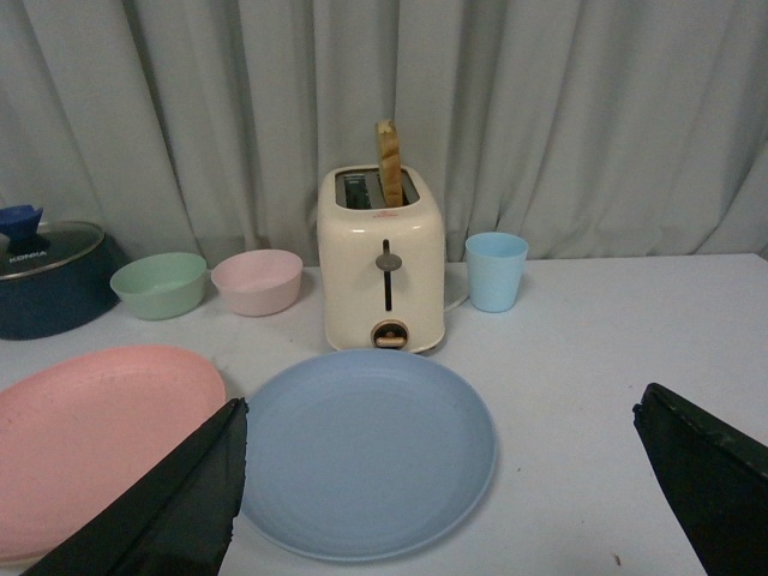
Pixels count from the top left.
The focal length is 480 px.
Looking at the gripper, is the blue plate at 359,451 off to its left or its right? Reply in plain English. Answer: The lateral correction needed for the blue plate at 359,451 is to the left.
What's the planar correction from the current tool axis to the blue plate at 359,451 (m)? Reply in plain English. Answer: Aligning the claw with the blue plate at 359,451 in the end effector's frame takes 0.031 m to the left and 0.259 m down.
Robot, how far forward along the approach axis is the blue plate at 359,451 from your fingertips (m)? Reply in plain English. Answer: The axial distance from the jaws to the blue plate at 359,451 is 0.216 m.
